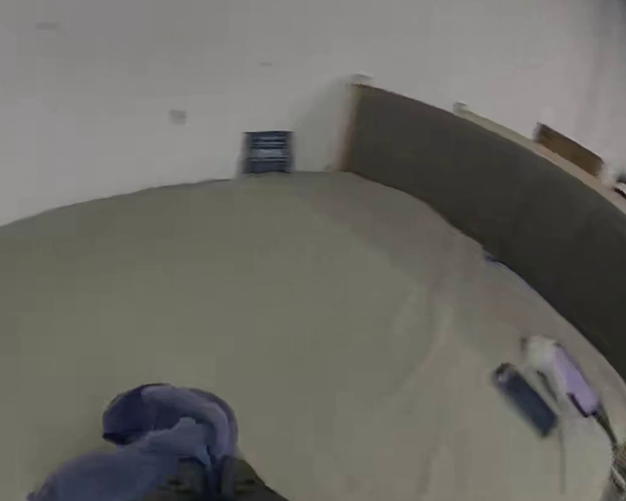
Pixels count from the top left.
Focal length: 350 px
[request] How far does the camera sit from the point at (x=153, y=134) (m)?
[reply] I'd say 0.857 m.
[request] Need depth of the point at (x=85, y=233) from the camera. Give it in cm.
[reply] Close to 63.5 cm.
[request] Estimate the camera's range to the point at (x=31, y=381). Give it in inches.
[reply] The point at (x=31, y=381) sits about 12.4 in away.
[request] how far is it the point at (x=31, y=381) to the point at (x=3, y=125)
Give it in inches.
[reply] Roughly 25.6 in.
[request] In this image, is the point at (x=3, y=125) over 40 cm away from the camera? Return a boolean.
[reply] true
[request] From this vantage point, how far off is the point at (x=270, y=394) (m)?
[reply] Estimated at 0.404 m.
